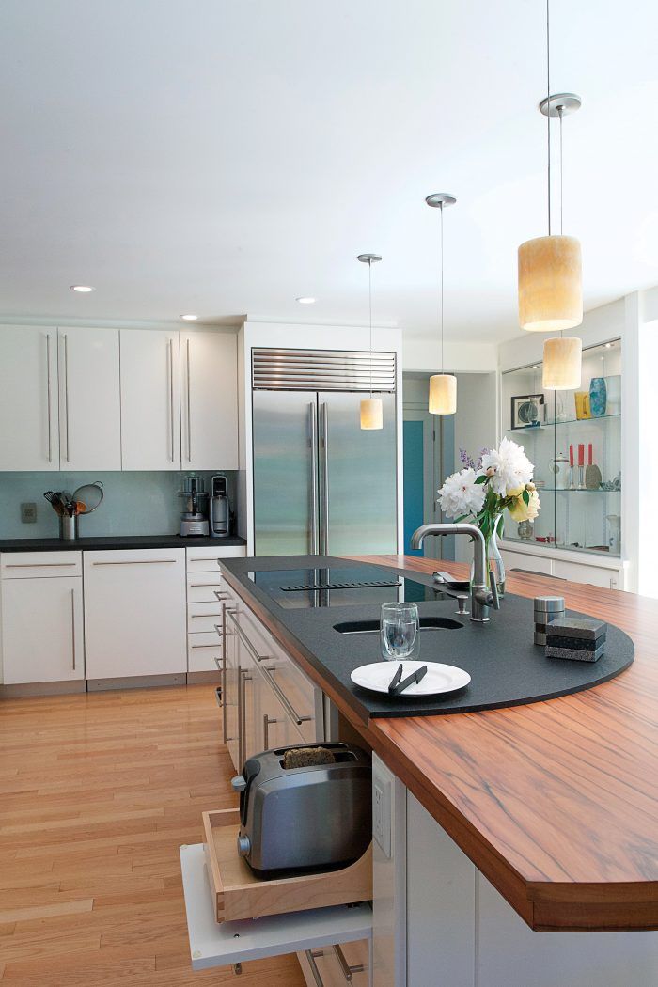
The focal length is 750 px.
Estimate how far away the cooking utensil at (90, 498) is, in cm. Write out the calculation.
Edge pixels: (88, 483), (88, 514)
Physical size ≈ 22.9 cm
Size in the image = 514 - 483 = 31 px
Distance = focal length · physical size / size in the image = 750 · 22.9 / 31 = 554.0 cm
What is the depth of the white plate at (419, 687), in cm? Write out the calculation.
Edge pixels: (350, 678), (470, 678)
Physical size ≈ 23.4 cm
Size in the image = 470 - 350 = 120 px
Distance = focal length · physical size / size in the image = 750 · 23.4 / 120 = 146.2 cm
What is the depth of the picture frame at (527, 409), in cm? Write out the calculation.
Edge pixels: (527, 394), (527, 428)
Physical size ≈ 25.6 cm
Size in the image = 428 - 394 = 34 px
Distance = focal length · physical size / size in the image = 750 · 25.6 / 34 = 564.7 cm
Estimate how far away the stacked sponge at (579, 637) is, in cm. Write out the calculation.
Edge pixels: (545, 639), (606, 639)
Physical size ≈ 13.6 cm
Size in the image = 606 - 545 = 61 px
Distance = focal length · physical size / size in the image = 750 · 13.6 / 61 = 167.2 cm
